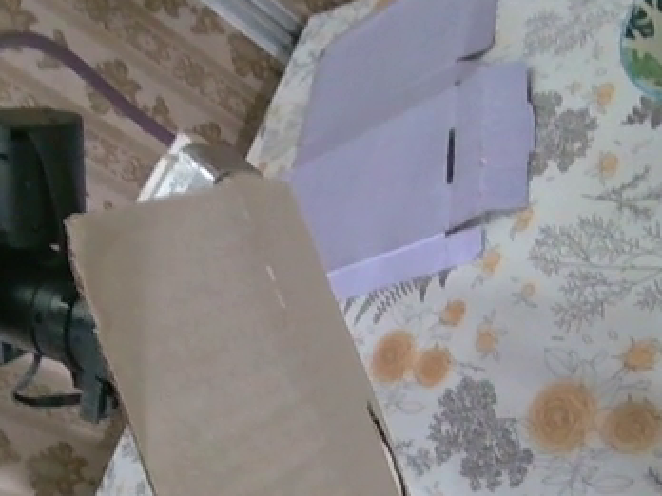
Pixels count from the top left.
Depth of the flat lilac paper sheet located at [415, 116] minus depth of the spot at pixel [25, 314]? Tell me briefly.
261 mm.

Tell me if the spot at pixel [436, 223] is farther away than the spot at pixel [434, 479]. Reply YES or NO.
YES

In this photo, does the spot at pixel [428, 234] lie less than 1000 mm from the point the shot was taken from? Reply YES or NO.
YES

What's the distance to the spot at pixel [535, 46] from the camera position? Tell me briefly.
Approximately 580 mm.

Which sits closer to the camera, the spot at pixel [588, 335] or the spot at pixel [596, 116], in this frame? Tell me briefly.
I'd say the spot at pixel [588, 335].

distance the flat lilac paper sheet located at [415, 116] and the spot at pixel [588, 335]
Tell me briefly.
It comes to 263 mm.

